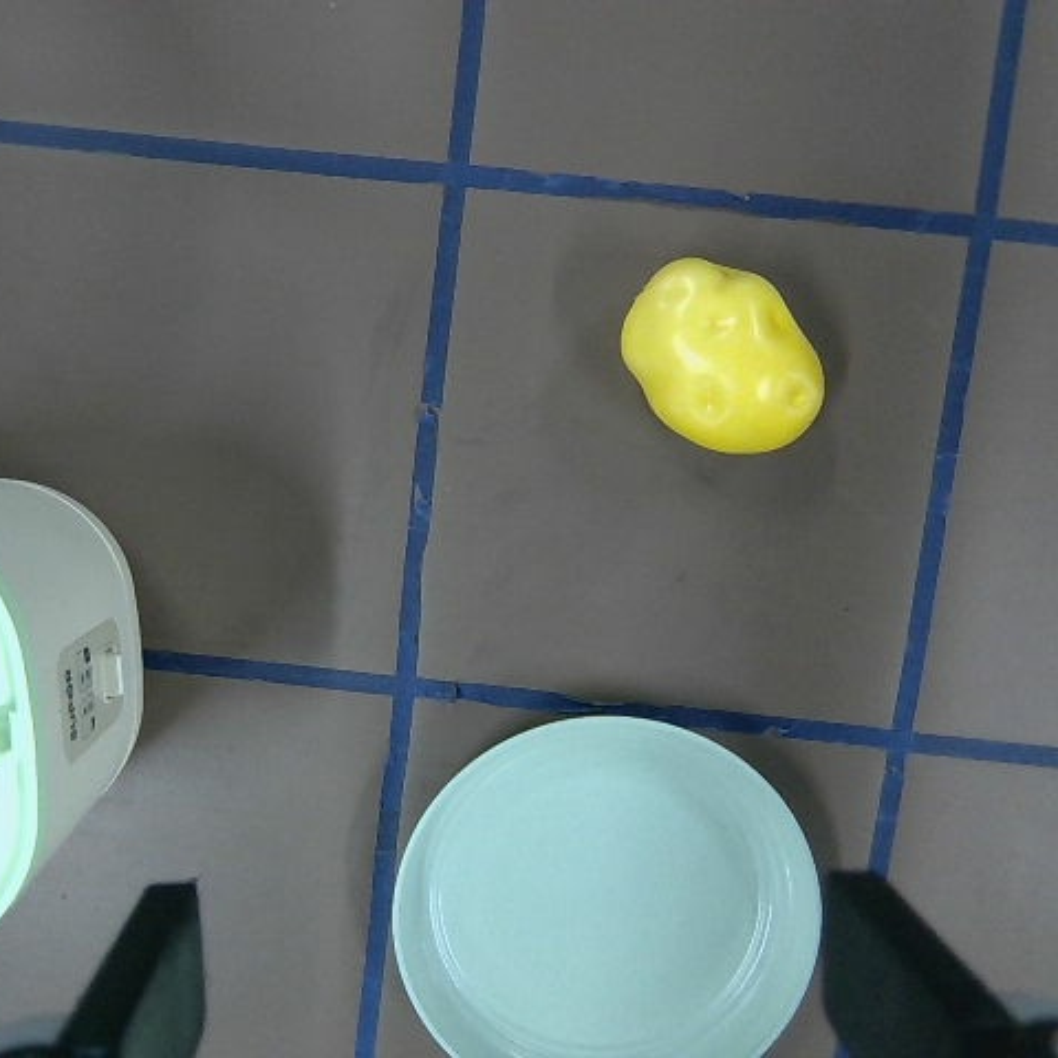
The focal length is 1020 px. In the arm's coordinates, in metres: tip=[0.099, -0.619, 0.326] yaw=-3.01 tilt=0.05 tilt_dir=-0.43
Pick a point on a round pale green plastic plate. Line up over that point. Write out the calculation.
Round pale green plastic plate: at (609, 898)
Spot straight below the gripper: (489, 606)
Offset right in the image ≈ 0.057 m
Offset up in the image ≈ -0.145 m
Image right, in the arm's axes = (cos(yaw), sin(yaw)) = (cos(-3.01), sin(-3.01)) = (-0.991, -0.131)
Image up, in the arm's axes = (-sin(yaw), cos(yaw)) = (0.131, -0.991)
Move = offset right * image right + offset up * image up = 0.057 * (-0.991, -0.131) + (-0.145) * (0.131, -0.991) = (-0.075, 0.136) m
Goal = tip + move = (0.099, -0.619) + (-0.075, 0.136) = (0.024, -0.483) m
Distance to move = sqrt((-0.075)^2 + 0.136^2) = 0.155 m
Lined up before moving (within 0.02 m)? 0.155 >= 0.02, so no
